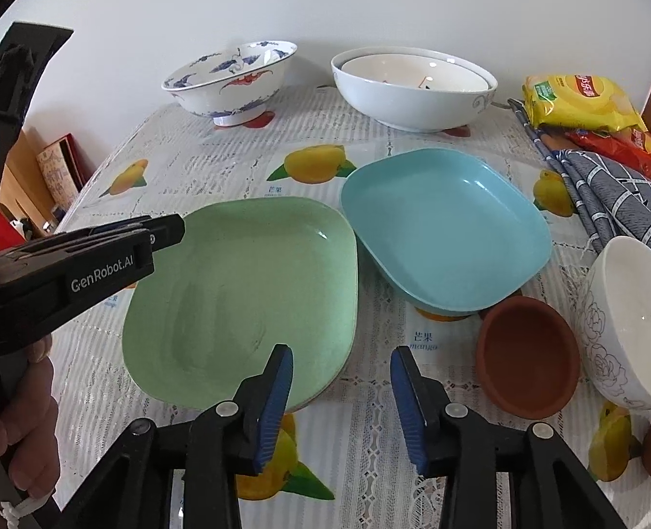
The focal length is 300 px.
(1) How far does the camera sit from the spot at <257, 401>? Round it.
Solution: ~8cm
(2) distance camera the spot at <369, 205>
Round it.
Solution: ~22cm
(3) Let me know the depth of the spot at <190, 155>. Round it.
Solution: ~31cm
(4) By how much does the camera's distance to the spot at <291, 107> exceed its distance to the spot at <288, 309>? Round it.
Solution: ~18cm
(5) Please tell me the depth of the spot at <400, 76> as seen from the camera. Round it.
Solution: ~35cm
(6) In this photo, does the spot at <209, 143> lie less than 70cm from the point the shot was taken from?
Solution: Yes
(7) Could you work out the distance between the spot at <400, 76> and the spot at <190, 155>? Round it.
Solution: ~30cm
